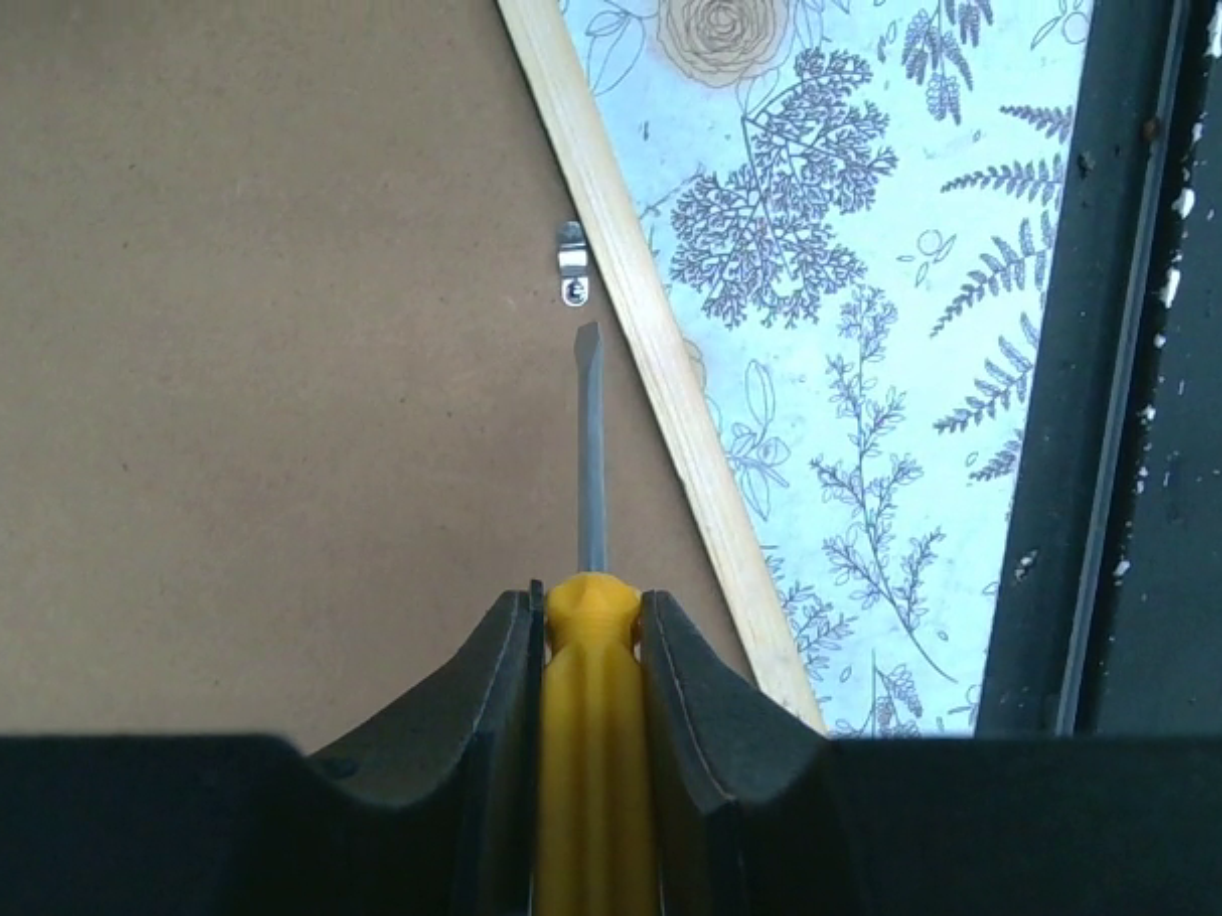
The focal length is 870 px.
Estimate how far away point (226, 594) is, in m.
0.267
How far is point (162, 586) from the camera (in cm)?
26.7
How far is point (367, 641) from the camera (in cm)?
26.9
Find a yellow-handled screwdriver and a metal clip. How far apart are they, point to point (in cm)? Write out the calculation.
Yellow-handled screwdriver: at (594, 866), depth ≈ 9.9 cm
Metal clip: at (570, 240), depth ≈ 25.0 cm
Gap across the image ≈ 11.6 cm
Depth gap = 25.0 - 9.9 = 15.1 cm
Distance = √(gap across the image² + depth gap²) = √(11.6² + 15.1²) = 19.0 cm
